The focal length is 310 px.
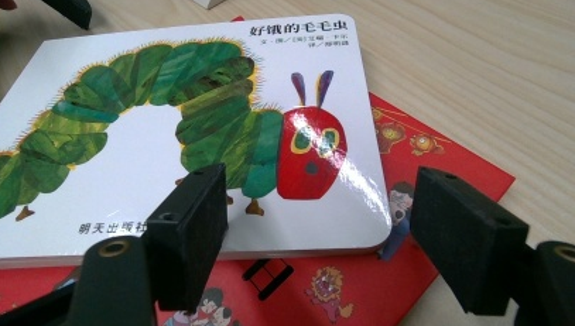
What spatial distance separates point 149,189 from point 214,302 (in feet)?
0.145

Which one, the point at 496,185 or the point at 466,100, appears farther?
the point at 466,100

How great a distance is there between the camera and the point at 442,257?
77 millimetres

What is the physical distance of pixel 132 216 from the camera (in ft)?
0.320

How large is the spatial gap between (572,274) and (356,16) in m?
0.185

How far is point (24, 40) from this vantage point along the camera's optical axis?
23.6cm

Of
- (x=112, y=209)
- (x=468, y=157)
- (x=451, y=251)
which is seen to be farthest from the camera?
(x=468, y=157)

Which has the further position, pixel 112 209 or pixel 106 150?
pixel 106 150

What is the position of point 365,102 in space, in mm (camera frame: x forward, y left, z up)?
(129, -33, 26)

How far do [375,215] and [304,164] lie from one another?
0.033 metres

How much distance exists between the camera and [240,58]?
0.153 meters

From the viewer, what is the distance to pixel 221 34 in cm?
16.8

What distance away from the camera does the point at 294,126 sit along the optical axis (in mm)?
131

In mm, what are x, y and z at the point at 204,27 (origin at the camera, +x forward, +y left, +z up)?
(172, 47, 76)

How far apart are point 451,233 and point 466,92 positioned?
10.8cm

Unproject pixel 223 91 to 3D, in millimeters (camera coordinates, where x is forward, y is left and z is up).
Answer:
(137, 28, 32)

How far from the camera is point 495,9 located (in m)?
0.184

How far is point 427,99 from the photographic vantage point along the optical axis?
0.503 ft

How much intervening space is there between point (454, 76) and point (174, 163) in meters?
0.144

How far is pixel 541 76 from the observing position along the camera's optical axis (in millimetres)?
152

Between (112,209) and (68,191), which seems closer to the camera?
(112,209)

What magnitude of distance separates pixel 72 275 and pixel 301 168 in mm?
91

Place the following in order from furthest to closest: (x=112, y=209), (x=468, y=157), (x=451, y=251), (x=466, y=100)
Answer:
1. (x=466, y=100)
2. (x=468, y=157)
3. (x=112, y=209)
4. (x=451, y=251)
